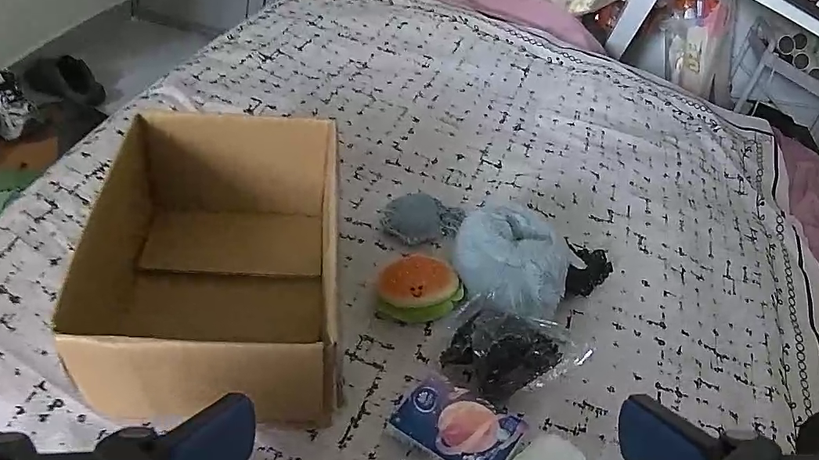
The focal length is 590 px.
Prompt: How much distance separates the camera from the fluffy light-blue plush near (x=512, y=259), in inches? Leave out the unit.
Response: 15.1

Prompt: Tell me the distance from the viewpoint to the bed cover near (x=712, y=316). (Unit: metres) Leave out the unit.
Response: 0.479

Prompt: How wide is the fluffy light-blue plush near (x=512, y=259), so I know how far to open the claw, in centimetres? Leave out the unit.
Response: 8.0

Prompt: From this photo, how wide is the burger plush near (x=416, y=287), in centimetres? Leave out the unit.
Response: 5.9

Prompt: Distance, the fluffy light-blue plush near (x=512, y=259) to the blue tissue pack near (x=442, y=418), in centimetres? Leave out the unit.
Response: 11.5

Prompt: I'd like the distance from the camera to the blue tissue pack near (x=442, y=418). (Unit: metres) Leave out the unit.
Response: 0.333

